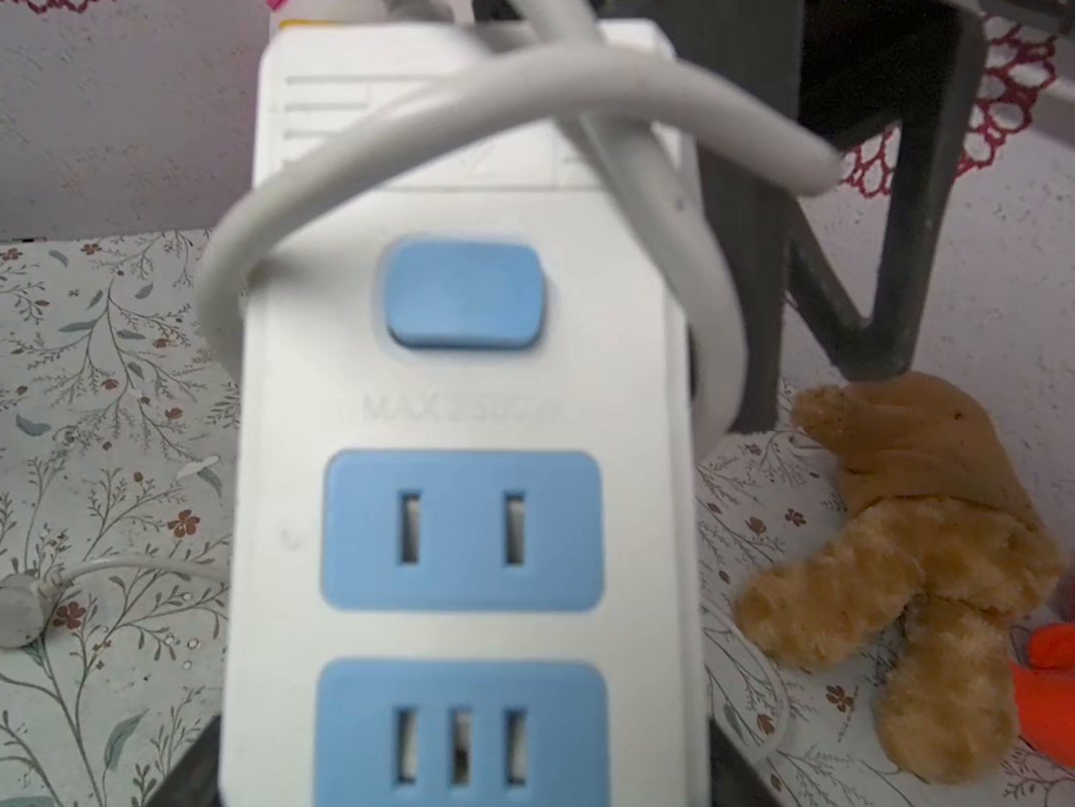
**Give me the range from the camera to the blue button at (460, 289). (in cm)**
7.9 centimeters

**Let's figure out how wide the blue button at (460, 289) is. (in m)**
0.012 meters

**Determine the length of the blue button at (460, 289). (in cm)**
1.9 centimeters

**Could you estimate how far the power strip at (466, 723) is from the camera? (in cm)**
7.4 centimeters

